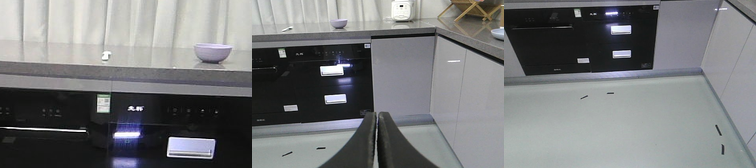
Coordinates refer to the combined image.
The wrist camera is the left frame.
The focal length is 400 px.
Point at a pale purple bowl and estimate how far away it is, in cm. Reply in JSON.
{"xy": [213, 52], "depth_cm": 138.4}
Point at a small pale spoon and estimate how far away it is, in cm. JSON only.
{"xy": [105, 55], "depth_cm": 147.4}
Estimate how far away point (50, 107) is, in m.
1.366
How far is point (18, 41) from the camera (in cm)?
187.2
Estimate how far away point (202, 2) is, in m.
1.826
